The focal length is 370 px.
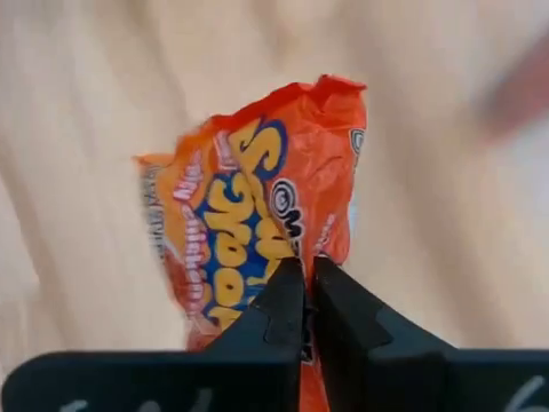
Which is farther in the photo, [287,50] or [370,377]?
[287,50]

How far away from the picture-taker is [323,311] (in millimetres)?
84

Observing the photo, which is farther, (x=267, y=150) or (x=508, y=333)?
(x=508, y=333)

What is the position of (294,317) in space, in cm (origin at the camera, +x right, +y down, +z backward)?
(0.4, 2.1, -6.9)

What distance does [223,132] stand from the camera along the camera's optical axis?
12.2 centimetres

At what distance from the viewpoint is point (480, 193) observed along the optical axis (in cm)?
23.6

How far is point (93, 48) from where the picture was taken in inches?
9.96

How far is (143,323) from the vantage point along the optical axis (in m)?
0.245

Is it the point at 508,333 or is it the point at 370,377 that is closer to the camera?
the point at 370,377

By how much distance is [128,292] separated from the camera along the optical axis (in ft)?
0.808

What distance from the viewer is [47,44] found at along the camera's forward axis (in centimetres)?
25.5

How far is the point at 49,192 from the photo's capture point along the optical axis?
25.2cm

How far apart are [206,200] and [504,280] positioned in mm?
207

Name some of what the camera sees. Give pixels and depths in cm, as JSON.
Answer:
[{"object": "orange packet", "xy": [259, 218], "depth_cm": 11.4}]

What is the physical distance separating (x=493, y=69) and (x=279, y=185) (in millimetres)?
209

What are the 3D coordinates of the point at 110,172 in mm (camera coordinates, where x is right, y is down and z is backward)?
(-110, -23, -250)

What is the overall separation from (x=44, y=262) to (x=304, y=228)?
0.737 feet

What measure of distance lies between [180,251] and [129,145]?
5.80 inches
